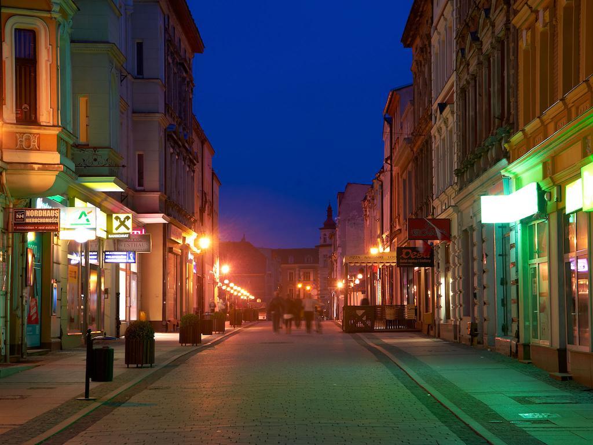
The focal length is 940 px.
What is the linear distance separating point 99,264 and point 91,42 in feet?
26.2

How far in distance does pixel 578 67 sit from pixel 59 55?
11.9 meters

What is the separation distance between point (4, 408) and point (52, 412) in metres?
0.88

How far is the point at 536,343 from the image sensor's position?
19.2 metres

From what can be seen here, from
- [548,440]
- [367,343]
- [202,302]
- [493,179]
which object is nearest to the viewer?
[548,440]

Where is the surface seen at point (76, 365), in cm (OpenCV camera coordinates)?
(-495, 323, 2108)

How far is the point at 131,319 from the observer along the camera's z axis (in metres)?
39.9

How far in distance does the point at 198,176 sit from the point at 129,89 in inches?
1001

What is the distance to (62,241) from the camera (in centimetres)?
2731

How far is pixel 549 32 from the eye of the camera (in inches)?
709

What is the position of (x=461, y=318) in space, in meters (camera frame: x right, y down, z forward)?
(5.22, 3.04, 29.67)

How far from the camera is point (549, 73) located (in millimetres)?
18109

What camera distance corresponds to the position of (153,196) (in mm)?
40625

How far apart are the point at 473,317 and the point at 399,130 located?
27.6 m

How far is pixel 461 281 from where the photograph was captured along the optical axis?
29734 millimetres

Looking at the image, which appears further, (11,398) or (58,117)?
(58,117)

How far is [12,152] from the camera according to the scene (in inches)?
786

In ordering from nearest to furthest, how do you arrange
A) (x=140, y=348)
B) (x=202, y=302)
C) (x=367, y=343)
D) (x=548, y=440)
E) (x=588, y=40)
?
(x=548, y=440) < (x=588, y=40) < (x=140, y=348) < (x=367, y=343) < (x=202, y=302)

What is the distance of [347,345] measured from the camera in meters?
30.2

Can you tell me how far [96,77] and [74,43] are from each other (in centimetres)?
124

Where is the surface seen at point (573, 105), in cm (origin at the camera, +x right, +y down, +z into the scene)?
(473, -199, 1599)

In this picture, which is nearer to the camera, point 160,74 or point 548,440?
point 548,440
